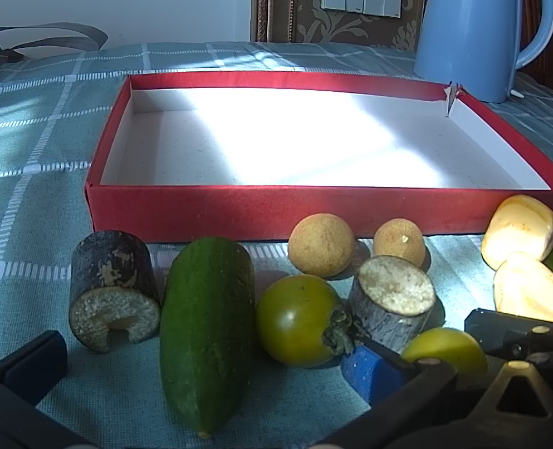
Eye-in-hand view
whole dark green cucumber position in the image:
(206, 334)
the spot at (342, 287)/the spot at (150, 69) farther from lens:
spot at (150, 69)
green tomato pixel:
(298, 320)
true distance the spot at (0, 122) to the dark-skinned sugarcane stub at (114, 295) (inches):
11.4
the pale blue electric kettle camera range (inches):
18.2
